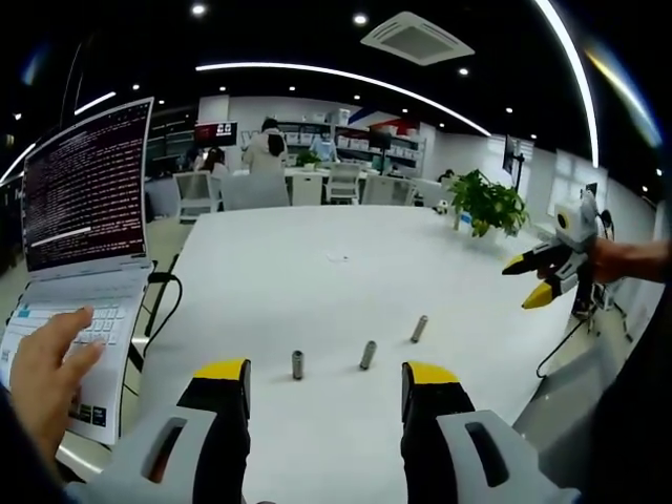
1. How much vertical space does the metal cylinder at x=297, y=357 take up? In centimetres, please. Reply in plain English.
It's 5.4 cm tall.
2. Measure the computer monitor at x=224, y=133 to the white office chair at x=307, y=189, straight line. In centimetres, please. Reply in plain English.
That's roughly 154.3 cm.
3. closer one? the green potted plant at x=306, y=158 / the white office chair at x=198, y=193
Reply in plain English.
Going with the white office chair.
